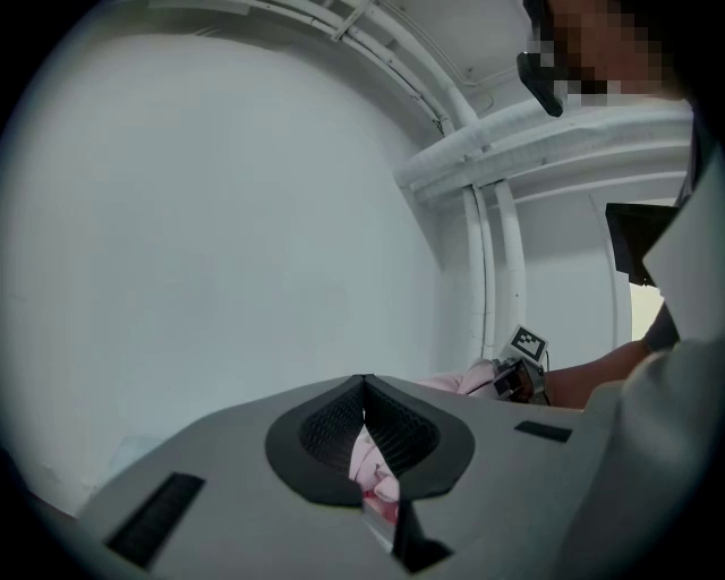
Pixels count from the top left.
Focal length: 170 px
In camera coordinates, the point at (360, 296) has a depth of 70.7 centimetres.
In this image, the depth of the point at (410, 228) is roughly 96.7 centimetres.
By my estimate, the point at (312, 367) is 55.5 centimetres from the camera.
Of the point at (246, 334) and the point at (455, 223), the shallower in depth is the point at (246, 334).
In this photo, of the point at (397, 181) and the point at (229, 339), the more distant one is the point at (397, 181).
The point at (410, 228) and the point at (397, 181) sit about 29.9 centimetres from each other.
